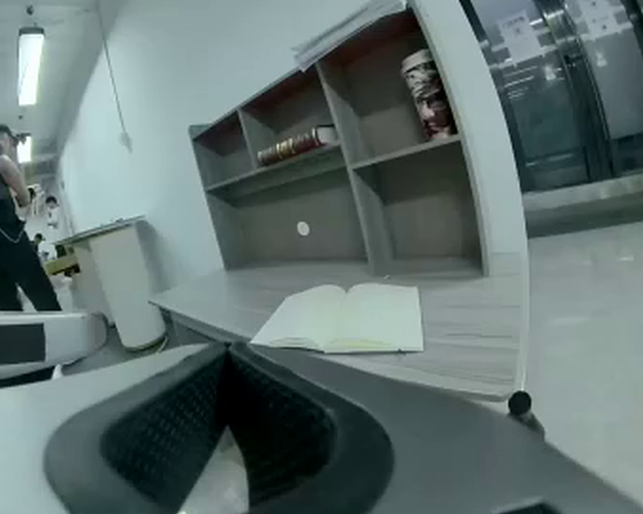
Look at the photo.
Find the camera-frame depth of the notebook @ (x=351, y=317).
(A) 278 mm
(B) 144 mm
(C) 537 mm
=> C
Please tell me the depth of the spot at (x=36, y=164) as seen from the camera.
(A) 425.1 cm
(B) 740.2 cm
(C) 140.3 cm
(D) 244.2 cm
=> D
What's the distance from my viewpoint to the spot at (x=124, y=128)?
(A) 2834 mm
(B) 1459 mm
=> B
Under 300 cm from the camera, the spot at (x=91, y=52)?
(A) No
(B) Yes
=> B
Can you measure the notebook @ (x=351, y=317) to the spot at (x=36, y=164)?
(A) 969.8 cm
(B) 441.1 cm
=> B
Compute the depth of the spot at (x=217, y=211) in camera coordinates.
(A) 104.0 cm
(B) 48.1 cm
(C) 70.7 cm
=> A
